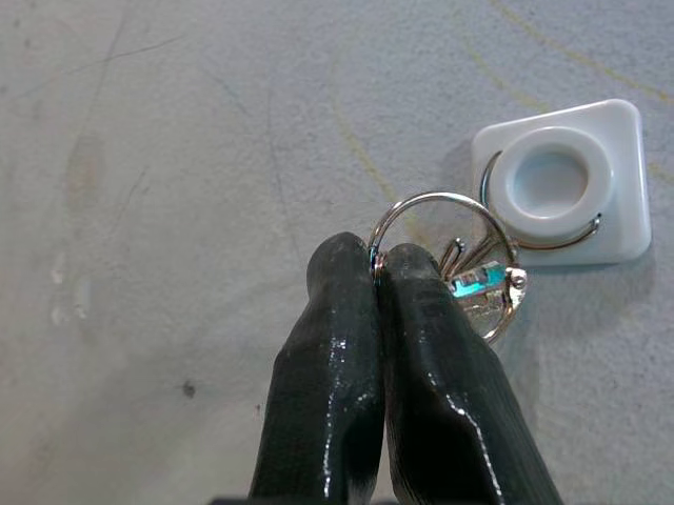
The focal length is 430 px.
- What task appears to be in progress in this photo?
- Handling a metal ring with a gripper
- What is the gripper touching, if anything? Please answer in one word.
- Ring
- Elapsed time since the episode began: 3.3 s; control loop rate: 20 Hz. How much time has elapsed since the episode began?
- The elapsed time since the episode began is 3.3 s.
- Which has more distance from the camera: the surface at x=341, y=186 or the white hook at x=559, y=181? Reply in plain English.
- That would be the surface at x=341, y=186.
- Kindly provide the distance between the surface at x=502, y=107 and the white hook at x=559, y=181. I need it in cm. Reply in plain English.
- Close to 3.2 centimetres.
- Guess how far the surface at x=27, y=102 is from the lens. I need it in cm. Reply in plain English.
- The camera is 37.7 centimetres from the surface at x=27, y=102.
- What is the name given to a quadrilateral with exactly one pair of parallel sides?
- A trapezoid (or trapezium)
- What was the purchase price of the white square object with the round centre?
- The photo does not show what it cost, so I cannot tell.
